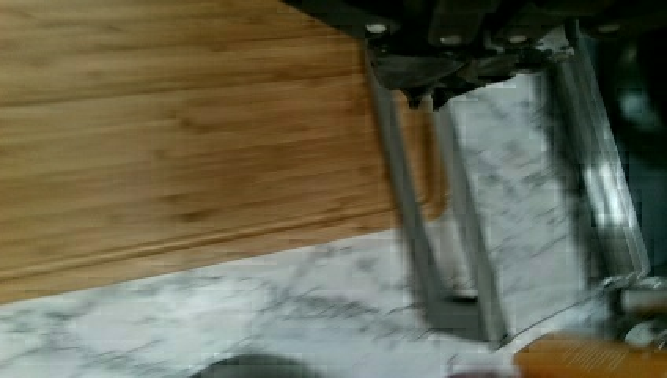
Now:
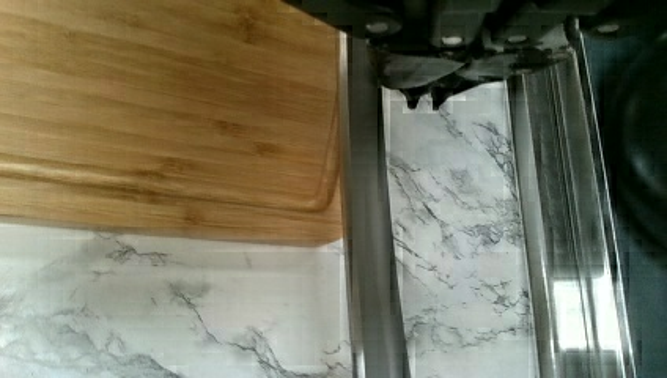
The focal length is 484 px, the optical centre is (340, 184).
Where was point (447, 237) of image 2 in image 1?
[510, 189]
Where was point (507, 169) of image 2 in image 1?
[543, 129]
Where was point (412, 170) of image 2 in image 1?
[479, 152]
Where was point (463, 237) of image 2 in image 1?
[520, 186]
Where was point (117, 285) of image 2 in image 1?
[332, 270]
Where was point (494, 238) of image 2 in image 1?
[541, 181]
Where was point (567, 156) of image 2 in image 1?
[581, 117]
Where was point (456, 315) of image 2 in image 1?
[525, 238]
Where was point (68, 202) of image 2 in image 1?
[303, 236]
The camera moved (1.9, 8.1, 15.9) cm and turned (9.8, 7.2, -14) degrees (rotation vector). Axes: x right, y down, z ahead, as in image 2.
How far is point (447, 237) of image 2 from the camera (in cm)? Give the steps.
Same point in image 1: (510, 189)
Lens distortion: small
With the camera's turn undone = (510, 189) rotated by (-9.8, -7.2, 14) degrees = (432, 304)
Disparity in y = 304 - 237 = 67 px
Pixels from centre = 304 - 184 = 120 px
Depth = (focal length × move down - pixels from centre × move ahead) / disparity = (484 × 8.1 - 120 × 15.9) / 67 = (3920.4 - 1908) / 67 = 2012.4 / 67 = 30.0 cm
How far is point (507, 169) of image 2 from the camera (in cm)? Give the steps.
Same point in image 1: (543, 129)
Lens distortion: small
With the camera's turn undone = (543, 129) rotated by (-9.8, -7.2, 14) degrees = (473, 253)
Disparity in y = 253 - 169 = 84 px
Pixels from centre = 253 - 184 = 69 px
Depth = (focal length × move down - pixels from centre × move ahead) / disparity = (484 × 8.1 - 69 × 15.9) / 84 = (3920.4 - 1097.1) / 84 = 2823.3 / 84 = 33.6 cm
